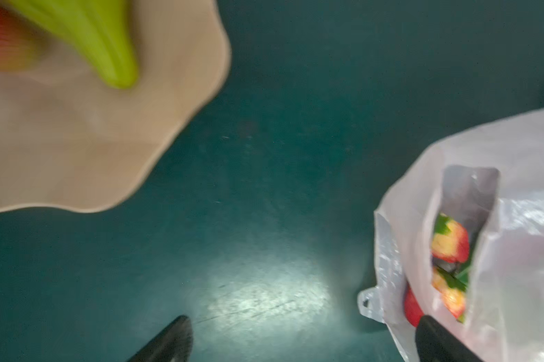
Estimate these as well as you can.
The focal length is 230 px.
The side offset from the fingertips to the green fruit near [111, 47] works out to 0.119 m to the left.
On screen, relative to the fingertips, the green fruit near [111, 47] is higher.
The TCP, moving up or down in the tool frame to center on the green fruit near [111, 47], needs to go 0.104 m up.
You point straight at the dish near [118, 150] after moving 0.118 m to the left and 0.048 m up.
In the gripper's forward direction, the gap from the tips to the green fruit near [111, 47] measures 0.111 m.
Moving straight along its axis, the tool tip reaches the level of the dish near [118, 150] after 0.088 m.
